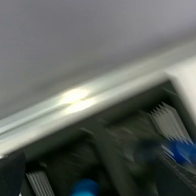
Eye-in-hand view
In the approach direction, what's the distance between the fingertips and the blue cap seen at 83,195? Report lengths in inches.
0.8 inches forward.
Is my end effector aligned on the blue cap seen at 83,195 inside 1.9 inches?
no
